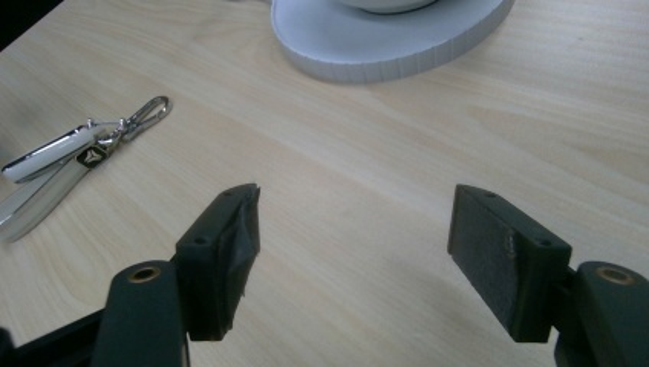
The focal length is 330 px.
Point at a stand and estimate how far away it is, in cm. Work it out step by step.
Location: (383, 38)
Edge pixels: (279, 42), (479, 42)
Apparent span = 479 - 279 = 200 px
Actual span ≈ 12.8 cm
Depth = focal length * actual span / apparent span = 330 * 12.8 / 200 = 21.1 cm
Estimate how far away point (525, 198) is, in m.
0.148
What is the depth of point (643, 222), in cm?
13.1
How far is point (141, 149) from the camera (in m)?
0.239
